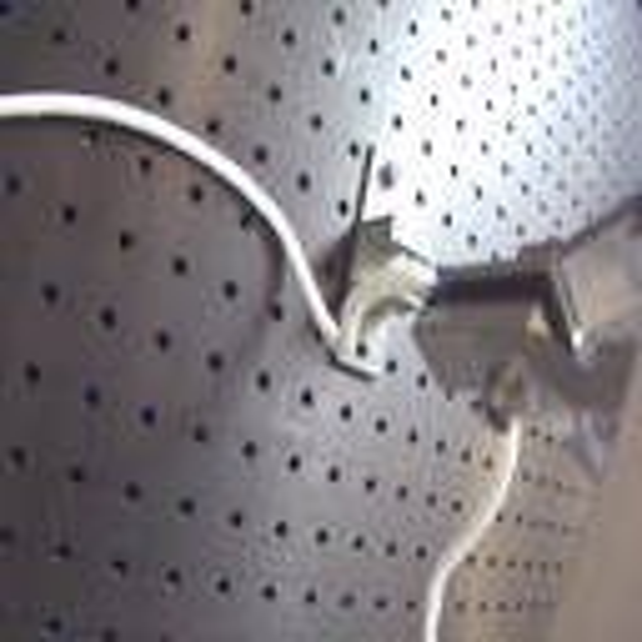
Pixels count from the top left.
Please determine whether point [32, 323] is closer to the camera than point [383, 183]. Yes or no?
yes

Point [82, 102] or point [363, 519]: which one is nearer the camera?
point [82, 102]

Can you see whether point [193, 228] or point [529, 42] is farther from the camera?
point [529, 42]

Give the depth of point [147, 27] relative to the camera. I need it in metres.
0.206 metres

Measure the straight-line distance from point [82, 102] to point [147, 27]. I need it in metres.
0.042 metres

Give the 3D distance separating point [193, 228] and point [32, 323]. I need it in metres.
0.075 metres

